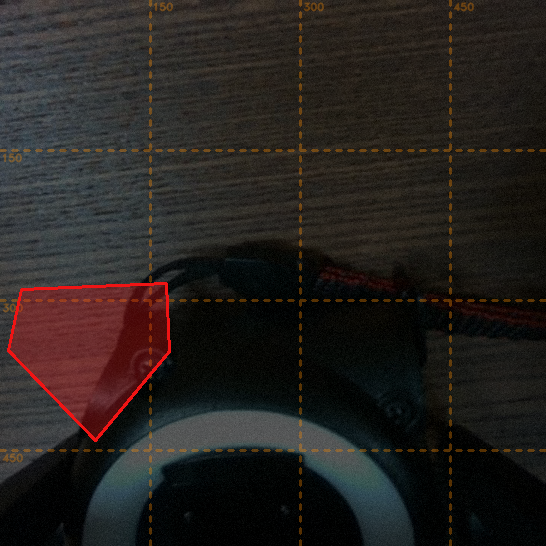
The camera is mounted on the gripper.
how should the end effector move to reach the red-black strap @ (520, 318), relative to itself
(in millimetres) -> right: 45, up: 26, forward: 6
